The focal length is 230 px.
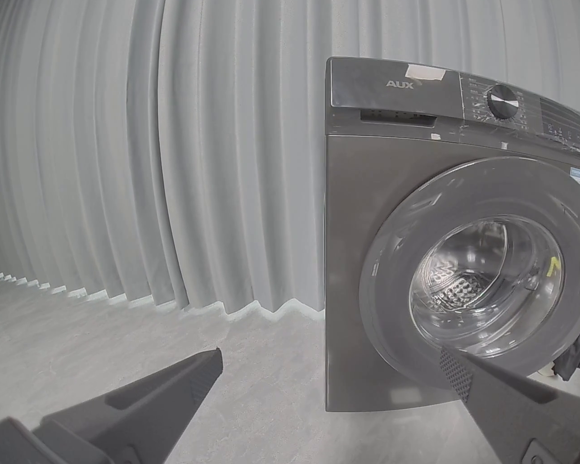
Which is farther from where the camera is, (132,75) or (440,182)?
(132,75)

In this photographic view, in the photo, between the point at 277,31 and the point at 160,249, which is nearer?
the point at 277,31

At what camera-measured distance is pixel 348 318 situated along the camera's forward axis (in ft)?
1.42

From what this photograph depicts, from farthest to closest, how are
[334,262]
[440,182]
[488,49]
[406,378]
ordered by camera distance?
[488,49] > [406,378] > [334,262] > [440,182]

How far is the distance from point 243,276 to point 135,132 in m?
0.77

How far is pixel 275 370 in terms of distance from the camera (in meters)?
0.74

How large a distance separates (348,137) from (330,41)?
69.7 cm

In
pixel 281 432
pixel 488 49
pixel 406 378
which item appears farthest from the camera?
pixel 488 49

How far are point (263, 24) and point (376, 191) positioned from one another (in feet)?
2.67

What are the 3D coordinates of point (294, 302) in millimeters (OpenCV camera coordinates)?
(15, 338, 1098)

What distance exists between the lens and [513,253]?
37.7 cm

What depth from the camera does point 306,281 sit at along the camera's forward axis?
1013 mm

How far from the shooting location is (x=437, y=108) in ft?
0.94

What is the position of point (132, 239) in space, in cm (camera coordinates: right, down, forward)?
(-76.5, 3.5, 104.2)

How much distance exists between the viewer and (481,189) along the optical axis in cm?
29.6

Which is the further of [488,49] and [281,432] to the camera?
[488,49]

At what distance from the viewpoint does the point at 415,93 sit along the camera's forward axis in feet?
0.94

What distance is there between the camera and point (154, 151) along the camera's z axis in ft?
2.77

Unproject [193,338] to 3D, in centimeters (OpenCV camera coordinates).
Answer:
(-41.2, 43.7, 90.9)

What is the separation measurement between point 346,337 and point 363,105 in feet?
1.42

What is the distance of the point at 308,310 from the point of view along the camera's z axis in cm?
105.2

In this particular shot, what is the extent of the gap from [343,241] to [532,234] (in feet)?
1.34

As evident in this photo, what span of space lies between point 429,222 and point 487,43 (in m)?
1.02
